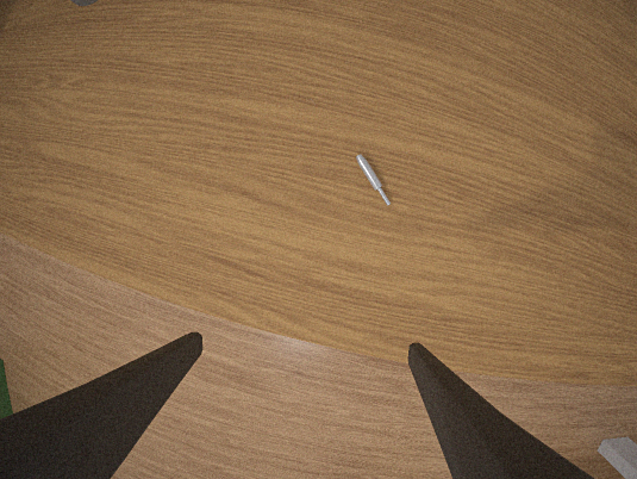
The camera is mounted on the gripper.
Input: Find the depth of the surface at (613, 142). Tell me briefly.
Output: Depth: 284 millimetres.
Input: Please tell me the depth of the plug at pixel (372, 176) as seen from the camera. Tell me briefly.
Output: 298 millimetres, roughly.
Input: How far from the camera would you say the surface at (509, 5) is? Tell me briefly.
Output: Approximately 277 millimetres.
